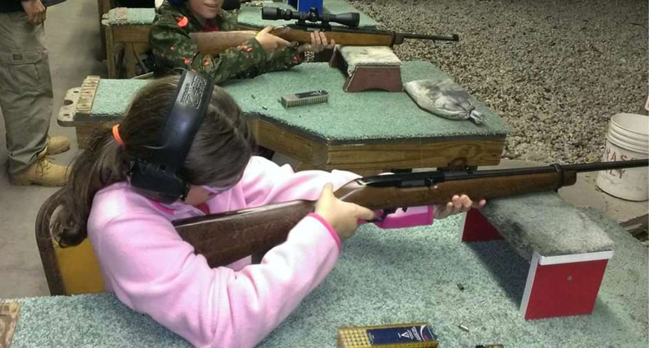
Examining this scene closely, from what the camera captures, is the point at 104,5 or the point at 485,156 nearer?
the point at 485,156

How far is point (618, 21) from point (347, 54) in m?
5.61

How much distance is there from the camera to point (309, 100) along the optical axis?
2629 mm

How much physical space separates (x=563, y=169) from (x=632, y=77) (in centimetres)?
462

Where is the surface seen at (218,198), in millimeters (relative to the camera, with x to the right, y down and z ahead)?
(-279, 64, 1604)

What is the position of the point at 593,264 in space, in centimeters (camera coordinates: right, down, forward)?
(68, 23, 155)

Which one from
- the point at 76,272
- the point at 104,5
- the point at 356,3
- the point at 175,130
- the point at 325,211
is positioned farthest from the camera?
the point at 356,3

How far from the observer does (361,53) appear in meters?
2.94

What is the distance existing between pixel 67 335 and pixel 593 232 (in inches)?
51.8

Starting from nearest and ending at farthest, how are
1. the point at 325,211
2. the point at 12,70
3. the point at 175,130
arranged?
the point at 175,130 < the point at 325,211 < the point at 12,70

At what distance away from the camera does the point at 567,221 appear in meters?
1.63

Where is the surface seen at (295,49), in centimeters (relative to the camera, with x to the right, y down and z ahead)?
(-14, -62, 306)

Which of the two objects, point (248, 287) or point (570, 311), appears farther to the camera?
point (570, 311)

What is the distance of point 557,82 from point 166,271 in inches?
195

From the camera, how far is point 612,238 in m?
2.25

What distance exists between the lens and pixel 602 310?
1.64 metres

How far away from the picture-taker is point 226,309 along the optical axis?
4.14 ft

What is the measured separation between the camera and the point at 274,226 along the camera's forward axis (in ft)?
4.67

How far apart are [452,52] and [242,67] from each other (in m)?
3.58

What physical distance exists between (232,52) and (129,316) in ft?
5.28

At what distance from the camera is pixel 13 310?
1.44 m

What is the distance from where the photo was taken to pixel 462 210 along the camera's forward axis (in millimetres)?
1730

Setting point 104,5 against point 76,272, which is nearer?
point 76,272
